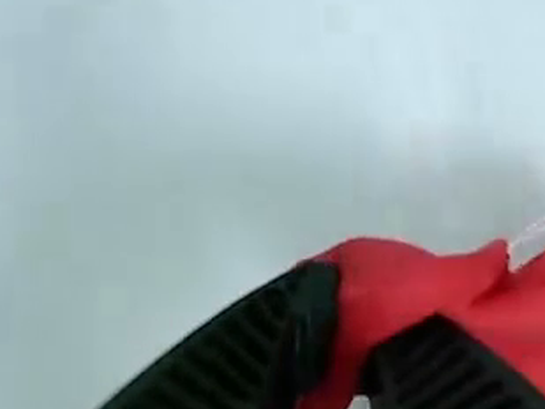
**Question:** How far away from the viewer does pixel (53, 81) sit?
**Answer:** roughly 9.9 in

**Question:** So how far away from us is pixel (244, 16) in this picture?
**Answer:** roughly 9.0 in

**Question:** What is the distance between the camera and pixel (500, 30)?
**Answer:** roughly 8.1 in

**Question:** Pixel (18, 330) is less than 6.1 in from camera, true? Return a boolean.
**Answer:** false

**Question:** What is the Euclidean distance between pixel (484, 62) and pixel (80, 376)?
**Answer:** roughly 5.9 in

**Question:** From the camera's point of view, is pixel (330, 168) more than 14 in away? Return a boolean.
**Answer:** false

**Question:** Please determine how far apart pixel (18, 330) and pixel (500, 30) are.
**Answer:** roughly 6.7 in

